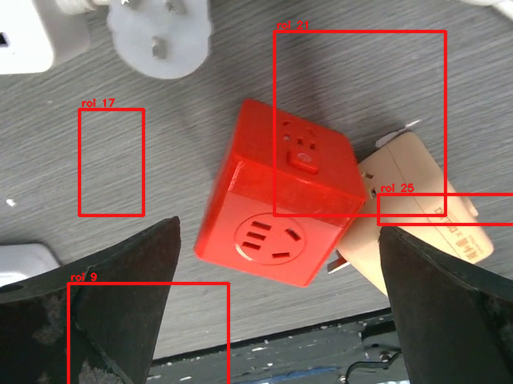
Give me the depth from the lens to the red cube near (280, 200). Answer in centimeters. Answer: approximately 14.0 cm
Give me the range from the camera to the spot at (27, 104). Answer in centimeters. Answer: approximately 18.8 cm
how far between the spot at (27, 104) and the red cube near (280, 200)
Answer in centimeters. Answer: approximately 14.5 cm
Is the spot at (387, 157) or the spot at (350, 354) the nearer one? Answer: the spot at (387, 157)
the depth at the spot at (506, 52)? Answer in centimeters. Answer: approximately 15.4 cm
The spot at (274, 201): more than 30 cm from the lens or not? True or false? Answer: false
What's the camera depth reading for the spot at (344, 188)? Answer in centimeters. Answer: approximately 13.9 cm
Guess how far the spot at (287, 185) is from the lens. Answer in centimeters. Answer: approximately 13.5 cm
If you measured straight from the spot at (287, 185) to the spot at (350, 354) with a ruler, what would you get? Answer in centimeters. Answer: approximately 24.0 cm
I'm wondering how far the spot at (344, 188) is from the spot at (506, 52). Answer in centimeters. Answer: approximately 10.6 cm
